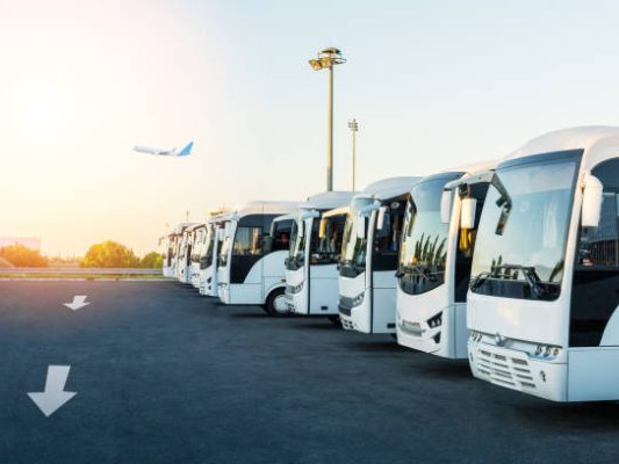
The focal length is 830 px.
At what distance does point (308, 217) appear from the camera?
63.8ft

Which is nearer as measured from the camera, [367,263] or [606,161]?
[606,161]

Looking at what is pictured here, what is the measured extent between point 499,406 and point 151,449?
164 inches

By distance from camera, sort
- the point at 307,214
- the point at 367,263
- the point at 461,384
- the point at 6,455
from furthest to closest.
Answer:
the point at 307,214
the point at 367,263
the point at 461,384
the point at 6,455

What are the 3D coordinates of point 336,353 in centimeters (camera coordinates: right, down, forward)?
(47, 212, 1455)

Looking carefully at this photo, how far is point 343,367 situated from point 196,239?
68.8ft

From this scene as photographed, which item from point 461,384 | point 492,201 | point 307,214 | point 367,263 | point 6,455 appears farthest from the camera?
point 307,214

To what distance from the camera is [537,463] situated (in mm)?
6730

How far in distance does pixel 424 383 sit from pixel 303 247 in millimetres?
8748

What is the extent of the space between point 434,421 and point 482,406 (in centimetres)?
116

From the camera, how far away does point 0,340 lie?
15.9m

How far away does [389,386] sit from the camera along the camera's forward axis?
35.3ft

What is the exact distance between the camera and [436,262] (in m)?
11.5

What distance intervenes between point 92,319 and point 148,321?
158 cm

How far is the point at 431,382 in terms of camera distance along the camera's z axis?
1122 cm

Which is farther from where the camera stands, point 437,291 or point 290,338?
point 290,338

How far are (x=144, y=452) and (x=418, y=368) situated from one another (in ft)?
21.0

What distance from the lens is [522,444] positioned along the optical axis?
7.41 metres

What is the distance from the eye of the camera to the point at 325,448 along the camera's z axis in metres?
7.21

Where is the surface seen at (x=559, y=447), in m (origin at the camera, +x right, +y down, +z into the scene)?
(2.21, 1.90, 7.37)

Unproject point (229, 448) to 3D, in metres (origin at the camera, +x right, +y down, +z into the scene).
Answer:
(-0.69, 1.86, 7.16)

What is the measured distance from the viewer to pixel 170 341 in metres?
16.1

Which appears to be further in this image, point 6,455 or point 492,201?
point 492,201
